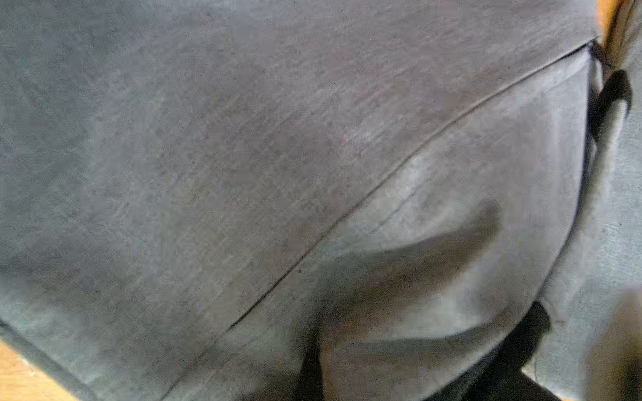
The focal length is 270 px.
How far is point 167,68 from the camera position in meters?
0.099

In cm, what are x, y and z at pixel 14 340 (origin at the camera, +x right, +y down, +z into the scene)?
(-11.7, 5.0, 10.0)

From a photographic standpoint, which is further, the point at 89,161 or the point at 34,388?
the point at 34,388

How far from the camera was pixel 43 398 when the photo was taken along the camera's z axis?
117 millimetres

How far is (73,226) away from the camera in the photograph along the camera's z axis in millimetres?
95

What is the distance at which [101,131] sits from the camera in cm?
9.6

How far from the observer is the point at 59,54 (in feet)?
0.298

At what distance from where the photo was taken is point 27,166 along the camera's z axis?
8.8 cm

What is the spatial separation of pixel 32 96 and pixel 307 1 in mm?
101

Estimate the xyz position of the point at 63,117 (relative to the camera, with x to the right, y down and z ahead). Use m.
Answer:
(-0.090, -0.027, 0.092)

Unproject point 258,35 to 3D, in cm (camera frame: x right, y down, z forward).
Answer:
(-2.4, -5.9, 10.4)

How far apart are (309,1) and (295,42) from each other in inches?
0.66

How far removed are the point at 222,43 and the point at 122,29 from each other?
0.112 ft

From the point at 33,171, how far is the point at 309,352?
11.5 centimetres

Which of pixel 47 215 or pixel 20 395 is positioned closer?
pixel 47 215

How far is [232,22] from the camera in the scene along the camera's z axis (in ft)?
0.338

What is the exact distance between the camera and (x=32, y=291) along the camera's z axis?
0.096 metres

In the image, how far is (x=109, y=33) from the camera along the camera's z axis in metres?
0.095

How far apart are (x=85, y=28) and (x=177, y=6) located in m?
0.031
